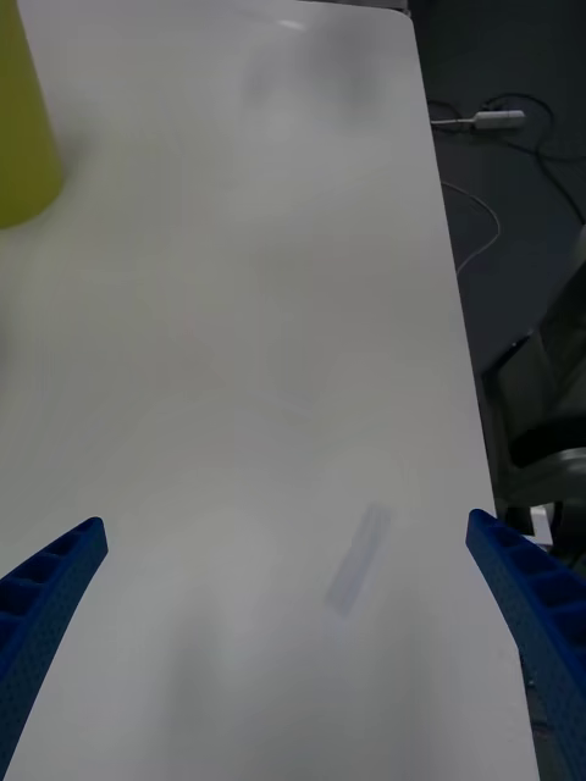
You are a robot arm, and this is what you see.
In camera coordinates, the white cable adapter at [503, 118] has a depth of 202.4 centimeters.
